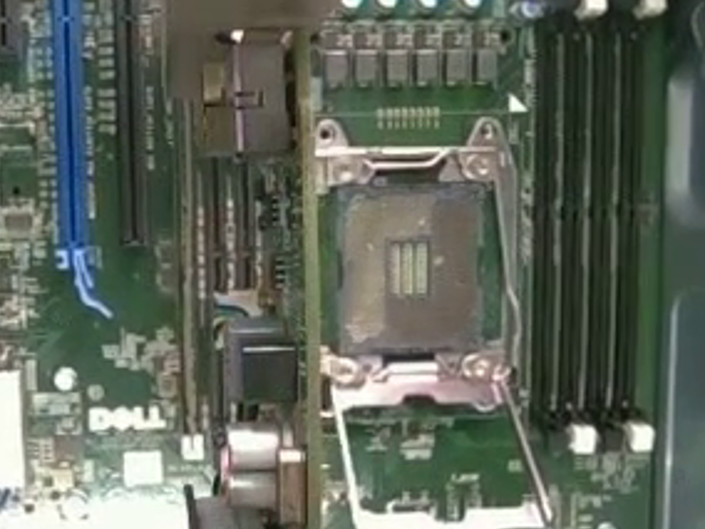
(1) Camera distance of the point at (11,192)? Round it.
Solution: About 32cm.
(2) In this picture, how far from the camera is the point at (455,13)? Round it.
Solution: About 35cm.
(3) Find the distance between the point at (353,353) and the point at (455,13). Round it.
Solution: About 12cm.
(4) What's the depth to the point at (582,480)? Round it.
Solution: About 37cm.
